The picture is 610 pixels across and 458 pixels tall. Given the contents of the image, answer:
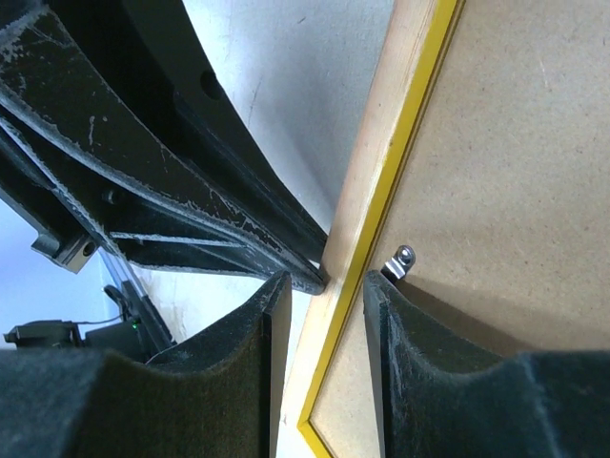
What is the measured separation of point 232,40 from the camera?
0.231 meters

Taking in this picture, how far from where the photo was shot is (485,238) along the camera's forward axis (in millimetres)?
113

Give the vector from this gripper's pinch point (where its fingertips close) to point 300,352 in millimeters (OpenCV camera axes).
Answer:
(-10, 40, 43)

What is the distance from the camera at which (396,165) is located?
0.131 meters

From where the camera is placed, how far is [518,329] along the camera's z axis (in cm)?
10.9

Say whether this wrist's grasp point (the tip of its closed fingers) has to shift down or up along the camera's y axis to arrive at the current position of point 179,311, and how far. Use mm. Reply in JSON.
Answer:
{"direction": "down", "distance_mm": 63}

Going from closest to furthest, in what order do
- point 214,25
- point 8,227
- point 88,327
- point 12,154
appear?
1. point 12,154
2. point 214,25
3. point 8,227
4. point 88,327

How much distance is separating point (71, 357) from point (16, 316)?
0.834 m

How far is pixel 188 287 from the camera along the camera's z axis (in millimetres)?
375

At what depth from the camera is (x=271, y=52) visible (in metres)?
0.201

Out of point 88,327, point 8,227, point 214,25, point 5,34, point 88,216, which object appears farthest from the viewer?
point 88,327

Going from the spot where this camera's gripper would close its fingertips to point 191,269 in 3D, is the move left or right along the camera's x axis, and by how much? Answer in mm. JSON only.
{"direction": "left", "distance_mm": 54}

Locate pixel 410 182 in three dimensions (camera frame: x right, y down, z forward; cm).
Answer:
(3.4, -1.5, 13.2)

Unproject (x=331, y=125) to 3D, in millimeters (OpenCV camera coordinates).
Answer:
(11, -43, 174)

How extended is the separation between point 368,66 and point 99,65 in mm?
88

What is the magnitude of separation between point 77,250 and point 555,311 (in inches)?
6.25

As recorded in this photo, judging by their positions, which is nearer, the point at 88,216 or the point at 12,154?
the point at 12,154

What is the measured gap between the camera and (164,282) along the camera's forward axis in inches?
17.33

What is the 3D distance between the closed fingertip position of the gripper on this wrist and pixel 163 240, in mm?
68

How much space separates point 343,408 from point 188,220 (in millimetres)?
109

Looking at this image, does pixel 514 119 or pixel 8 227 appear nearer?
pixel 514 119

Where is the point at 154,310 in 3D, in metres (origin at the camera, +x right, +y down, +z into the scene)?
(-0.177, 0.097, 0.500)

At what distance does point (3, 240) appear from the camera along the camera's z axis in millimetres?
658

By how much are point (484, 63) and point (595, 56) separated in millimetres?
26

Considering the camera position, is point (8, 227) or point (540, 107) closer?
point (540, 107)

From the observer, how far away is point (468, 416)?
0.046 meters
